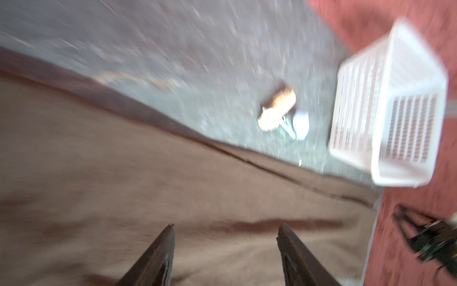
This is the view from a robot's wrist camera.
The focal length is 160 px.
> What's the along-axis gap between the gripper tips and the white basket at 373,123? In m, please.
0.192
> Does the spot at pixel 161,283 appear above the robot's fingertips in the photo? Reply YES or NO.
NO.
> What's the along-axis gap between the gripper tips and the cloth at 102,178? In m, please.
0.086
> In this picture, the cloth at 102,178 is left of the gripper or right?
left
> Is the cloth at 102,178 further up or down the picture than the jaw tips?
Up.
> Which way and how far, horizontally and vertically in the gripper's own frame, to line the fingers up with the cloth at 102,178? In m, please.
left by 0.140; down by 0.029
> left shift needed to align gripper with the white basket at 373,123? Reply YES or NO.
NO.
